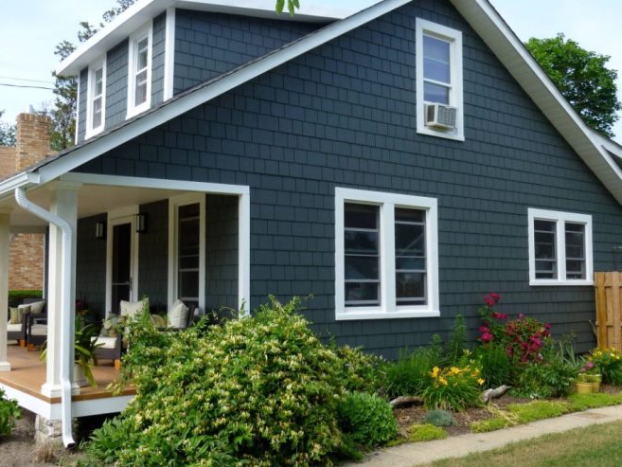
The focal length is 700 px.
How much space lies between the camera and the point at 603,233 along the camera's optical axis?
12.8 metres

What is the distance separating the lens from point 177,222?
9.28m

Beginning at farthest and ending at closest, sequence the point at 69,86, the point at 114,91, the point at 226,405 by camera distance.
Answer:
1. the point at 69,86
2. the point at 114,91
3. the point at 226,405

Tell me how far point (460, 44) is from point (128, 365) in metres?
7.11

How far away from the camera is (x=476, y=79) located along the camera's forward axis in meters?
10.9

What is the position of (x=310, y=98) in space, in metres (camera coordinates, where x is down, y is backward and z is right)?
(-1.68, -8.74, -0.01)

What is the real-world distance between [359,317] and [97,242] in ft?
16.7

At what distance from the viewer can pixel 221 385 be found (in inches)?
229

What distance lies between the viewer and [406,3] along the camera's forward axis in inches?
391

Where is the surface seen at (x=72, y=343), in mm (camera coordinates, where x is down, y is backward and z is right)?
(1046, -6602, -2273)

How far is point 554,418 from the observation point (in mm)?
8454

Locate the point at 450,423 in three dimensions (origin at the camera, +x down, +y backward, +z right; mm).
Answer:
(2106, -7757, 1539)

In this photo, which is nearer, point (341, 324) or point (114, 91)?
point (341, 324)

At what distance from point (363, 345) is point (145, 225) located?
359 cm

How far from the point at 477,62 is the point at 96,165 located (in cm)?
657

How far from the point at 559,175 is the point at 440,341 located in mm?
4185

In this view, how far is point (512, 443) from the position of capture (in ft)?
22.9

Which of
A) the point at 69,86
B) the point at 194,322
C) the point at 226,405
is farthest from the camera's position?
the point at 69,86

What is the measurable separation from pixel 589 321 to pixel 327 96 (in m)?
6.60

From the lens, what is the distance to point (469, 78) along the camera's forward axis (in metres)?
10.8

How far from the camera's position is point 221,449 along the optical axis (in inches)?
220

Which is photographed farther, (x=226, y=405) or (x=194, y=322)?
(x=194, y=322)
